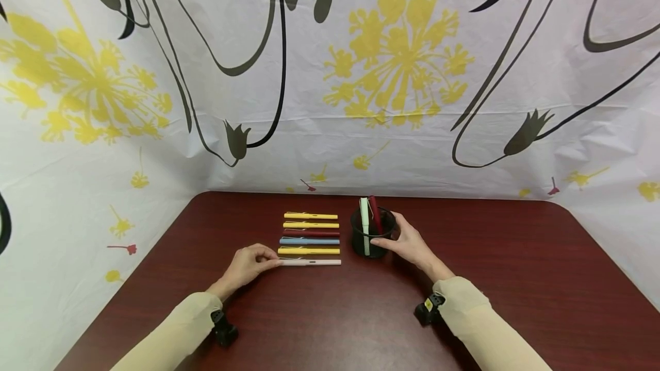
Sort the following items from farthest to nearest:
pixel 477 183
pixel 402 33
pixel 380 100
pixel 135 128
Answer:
pixel 477 183, pixel 135 128, pixel 380 100, pixel 402 33

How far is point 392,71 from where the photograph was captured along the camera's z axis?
1.385 feet

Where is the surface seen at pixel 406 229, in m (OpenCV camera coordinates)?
(0.158, 0.094, 0.472)

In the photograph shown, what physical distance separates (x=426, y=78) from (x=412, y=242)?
1.063 feet

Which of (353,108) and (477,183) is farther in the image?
(477,183)

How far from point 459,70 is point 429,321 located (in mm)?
471

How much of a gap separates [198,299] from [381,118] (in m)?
0.477

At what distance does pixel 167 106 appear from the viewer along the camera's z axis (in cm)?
51.7

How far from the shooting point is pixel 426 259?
429 mm

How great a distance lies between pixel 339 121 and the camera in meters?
0.497

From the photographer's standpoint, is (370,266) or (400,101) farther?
(370,266)

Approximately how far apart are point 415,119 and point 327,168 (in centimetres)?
22.8

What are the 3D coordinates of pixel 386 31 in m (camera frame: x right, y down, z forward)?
(0.094, -0.261, 0.376)

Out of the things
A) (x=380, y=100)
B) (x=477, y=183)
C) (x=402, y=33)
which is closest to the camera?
(x=402, y=33)

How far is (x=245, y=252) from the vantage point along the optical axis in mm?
489

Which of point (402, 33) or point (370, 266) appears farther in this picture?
point (370, 266)

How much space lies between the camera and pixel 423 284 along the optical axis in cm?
47.6

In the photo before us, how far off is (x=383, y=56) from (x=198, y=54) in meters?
0.315

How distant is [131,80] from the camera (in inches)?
17.69

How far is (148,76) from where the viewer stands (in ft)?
1.574

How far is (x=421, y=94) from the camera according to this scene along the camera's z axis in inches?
17.56

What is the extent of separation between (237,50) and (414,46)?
28.7 cm

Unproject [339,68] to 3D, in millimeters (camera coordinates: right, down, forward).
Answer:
(26, -224, 425)
